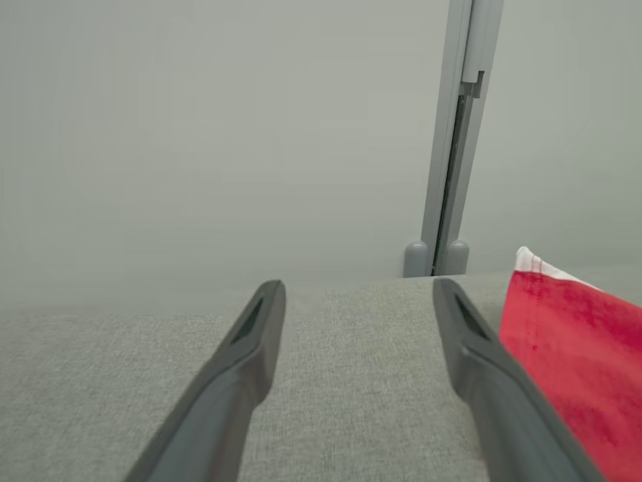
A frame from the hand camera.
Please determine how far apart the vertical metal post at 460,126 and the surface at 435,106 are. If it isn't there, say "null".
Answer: It comes to 5.6cm.
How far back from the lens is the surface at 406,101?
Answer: Around 52.9cm.
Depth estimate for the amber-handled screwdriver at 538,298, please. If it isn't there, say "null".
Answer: null
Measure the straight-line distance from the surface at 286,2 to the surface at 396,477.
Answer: It's about 51.4cm.
